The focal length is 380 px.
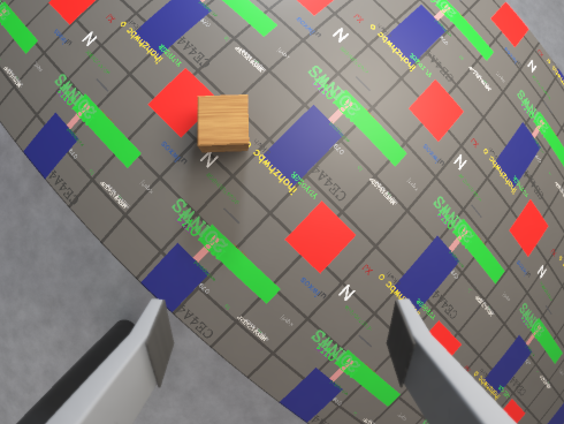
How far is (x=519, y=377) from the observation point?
432 millimetres

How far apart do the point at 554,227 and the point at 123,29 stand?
0.603m

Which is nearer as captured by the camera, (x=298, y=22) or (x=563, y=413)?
(x=298, y=22)

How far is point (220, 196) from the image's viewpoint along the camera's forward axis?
382mm

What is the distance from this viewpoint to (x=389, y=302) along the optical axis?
15.94 inches

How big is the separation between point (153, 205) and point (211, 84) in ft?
0.458

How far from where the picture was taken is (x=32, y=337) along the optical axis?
3.622 feet

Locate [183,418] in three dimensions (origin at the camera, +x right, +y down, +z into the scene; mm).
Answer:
(-347, 727, 1169)

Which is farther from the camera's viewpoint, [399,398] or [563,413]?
[563,413]

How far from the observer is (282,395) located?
0.394 meters

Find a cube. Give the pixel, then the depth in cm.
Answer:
(222, 123), 33.5 cm

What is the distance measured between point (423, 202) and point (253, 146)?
19.7cm

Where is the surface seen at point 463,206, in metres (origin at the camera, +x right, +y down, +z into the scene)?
(0.214, -0.006, 0.413)

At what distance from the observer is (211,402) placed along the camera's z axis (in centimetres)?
117.9

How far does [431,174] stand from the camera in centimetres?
40.8

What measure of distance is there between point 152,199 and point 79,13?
24.4 centimetres

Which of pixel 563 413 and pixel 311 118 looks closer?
pixel 311 118

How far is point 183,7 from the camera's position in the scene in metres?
0.373
